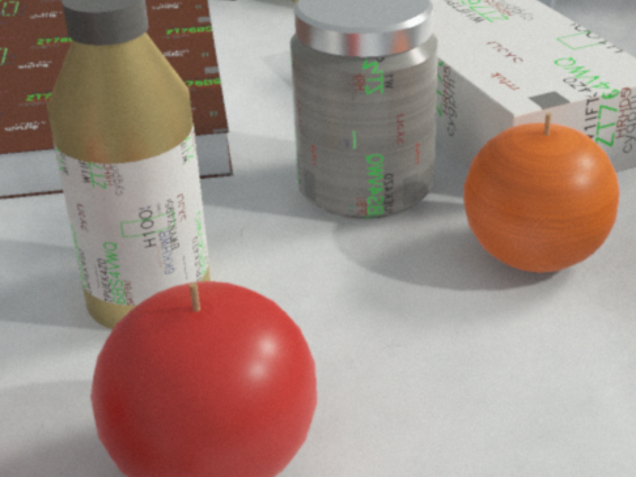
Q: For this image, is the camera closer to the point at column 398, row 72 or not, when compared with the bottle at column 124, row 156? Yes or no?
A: No.
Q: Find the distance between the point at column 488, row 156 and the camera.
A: 0.453 m.
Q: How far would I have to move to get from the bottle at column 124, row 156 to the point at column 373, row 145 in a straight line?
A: 0.131 m.
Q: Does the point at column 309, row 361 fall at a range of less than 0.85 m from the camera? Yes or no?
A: Yes.
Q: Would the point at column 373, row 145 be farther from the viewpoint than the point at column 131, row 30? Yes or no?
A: Yes.
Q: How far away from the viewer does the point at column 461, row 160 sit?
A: 0.557 m.
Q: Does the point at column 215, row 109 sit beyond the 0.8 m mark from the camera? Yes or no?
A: No.
